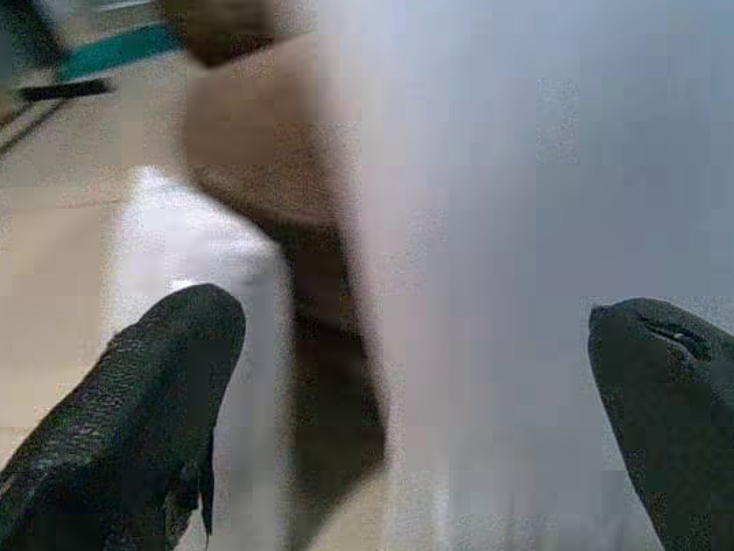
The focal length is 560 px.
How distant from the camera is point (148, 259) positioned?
450 mm

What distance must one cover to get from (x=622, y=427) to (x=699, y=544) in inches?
0.86

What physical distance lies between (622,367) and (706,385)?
0.019 metres

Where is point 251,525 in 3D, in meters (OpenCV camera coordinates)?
(-0.103, 0.224, 0.499)

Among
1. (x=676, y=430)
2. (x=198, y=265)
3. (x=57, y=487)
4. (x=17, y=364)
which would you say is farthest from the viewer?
(x=17, y=364)

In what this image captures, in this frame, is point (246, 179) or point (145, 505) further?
point (246, 179)

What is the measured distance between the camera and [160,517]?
0.069 metres

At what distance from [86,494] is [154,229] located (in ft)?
1.414

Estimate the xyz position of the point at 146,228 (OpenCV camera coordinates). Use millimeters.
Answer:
(-184, -39, 469)

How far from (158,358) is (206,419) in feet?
0.061

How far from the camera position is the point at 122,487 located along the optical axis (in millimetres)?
62

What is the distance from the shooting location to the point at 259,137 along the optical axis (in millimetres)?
461

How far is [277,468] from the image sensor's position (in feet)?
1.657

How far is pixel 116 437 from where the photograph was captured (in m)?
0.061

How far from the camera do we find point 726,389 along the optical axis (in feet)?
0.225

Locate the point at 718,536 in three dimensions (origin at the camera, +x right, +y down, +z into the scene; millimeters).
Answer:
(43, 32, 68)

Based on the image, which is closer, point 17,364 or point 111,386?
point 111,386

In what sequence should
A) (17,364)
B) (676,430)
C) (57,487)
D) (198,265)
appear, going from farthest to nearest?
(17,364)
(198,265)
(676,430)
(57,487)

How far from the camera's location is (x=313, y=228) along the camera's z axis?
42.2 cm

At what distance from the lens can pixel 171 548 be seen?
74 mm

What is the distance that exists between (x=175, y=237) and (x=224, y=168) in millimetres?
79

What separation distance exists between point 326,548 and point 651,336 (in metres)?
0.589
